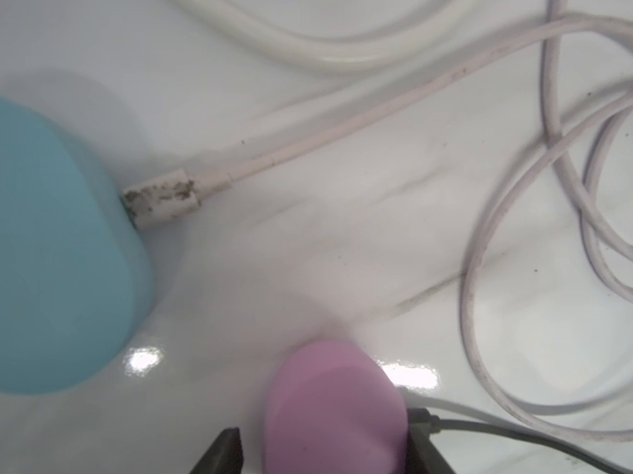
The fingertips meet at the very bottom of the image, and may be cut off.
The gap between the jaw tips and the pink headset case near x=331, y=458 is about 0.016 meters.
